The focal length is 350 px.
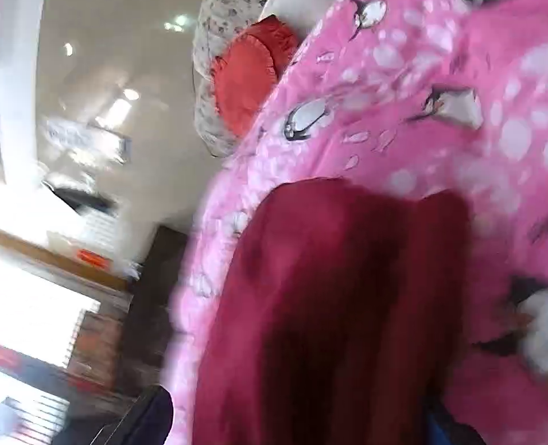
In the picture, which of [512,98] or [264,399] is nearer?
[264,399]

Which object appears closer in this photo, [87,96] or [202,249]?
[202,249]

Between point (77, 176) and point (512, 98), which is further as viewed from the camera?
point (77, 176)

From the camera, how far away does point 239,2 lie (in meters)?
0.852

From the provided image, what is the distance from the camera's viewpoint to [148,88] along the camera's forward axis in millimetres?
1440

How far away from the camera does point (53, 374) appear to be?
196.5cm

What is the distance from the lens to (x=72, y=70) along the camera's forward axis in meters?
1.391

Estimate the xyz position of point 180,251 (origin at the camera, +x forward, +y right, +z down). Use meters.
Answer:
(2.094, -0.567, 0.163)

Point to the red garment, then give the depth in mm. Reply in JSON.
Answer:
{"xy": [334, 368], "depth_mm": 108}

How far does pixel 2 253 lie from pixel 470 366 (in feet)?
10.547

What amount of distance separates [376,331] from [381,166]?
0.106m

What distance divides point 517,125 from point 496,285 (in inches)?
2.56

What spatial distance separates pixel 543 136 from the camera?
96 mm

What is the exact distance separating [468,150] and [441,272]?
72 mm

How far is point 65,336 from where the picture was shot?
88.13 inches

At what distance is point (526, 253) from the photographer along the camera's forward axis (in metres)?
0.095

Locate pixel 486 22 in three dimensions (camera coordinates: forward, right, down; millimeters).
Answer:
(148, 113, -119)

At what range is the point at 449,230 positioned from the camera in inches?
4.85
